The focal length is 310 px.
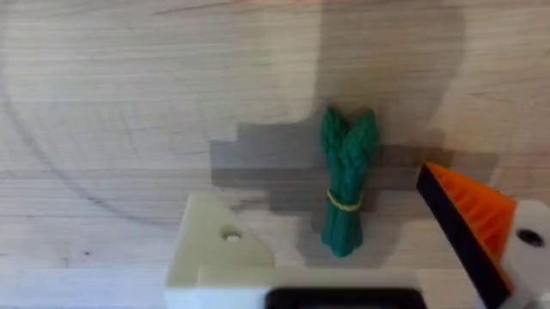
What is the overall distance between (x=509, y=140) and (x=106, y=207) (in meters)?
0.267

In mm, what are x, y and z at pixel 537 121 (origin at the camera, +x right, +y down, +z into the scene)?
(155, -21, 183)

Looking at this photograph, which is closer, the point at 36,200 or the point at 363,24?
the point at 363,24

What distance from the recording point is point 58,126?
192 millimetres

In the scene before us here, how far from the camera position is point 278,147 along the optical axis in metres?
0.196

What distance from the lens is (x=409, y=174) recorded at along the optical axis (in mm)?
203

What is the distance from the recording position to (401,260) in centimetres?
24.0

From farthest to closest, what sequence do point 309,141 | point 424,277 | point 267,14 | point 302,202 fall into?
point 424,277, point 302,202, point 309,141, point 267,14

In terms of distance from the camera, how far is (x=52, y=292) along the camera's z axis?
267 millimetres

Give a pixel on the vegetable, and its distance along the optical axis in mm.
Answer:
(345, 179), 177 mm

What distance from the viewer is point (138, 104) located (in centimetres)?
18.4

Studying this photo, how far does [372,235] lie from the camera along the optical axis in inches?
8.98

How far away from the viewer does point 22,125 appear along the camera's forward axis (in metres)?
0.192

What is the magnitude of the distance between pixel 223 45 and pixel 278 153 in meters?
0.072

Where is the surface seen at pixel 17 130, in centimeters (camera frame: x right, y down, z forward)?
(-15.8, -1.7, 19.4)

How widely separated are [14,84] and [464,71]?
0.254 m

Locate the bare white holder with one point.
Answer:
(215, 245)

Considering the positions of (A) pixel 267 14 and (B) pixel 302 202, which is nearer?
(A) pixel 267 14

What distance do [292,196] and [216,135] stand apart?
0.066 meters
